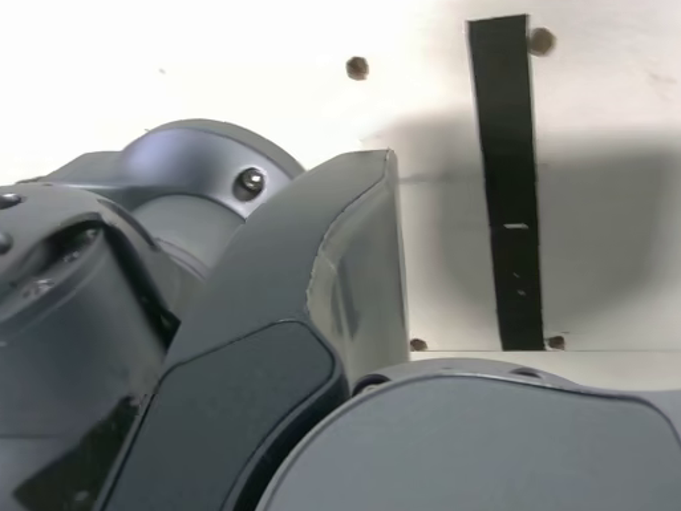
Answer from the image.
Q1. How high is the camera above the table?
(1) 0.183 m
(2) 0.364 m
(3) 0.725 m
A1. 1

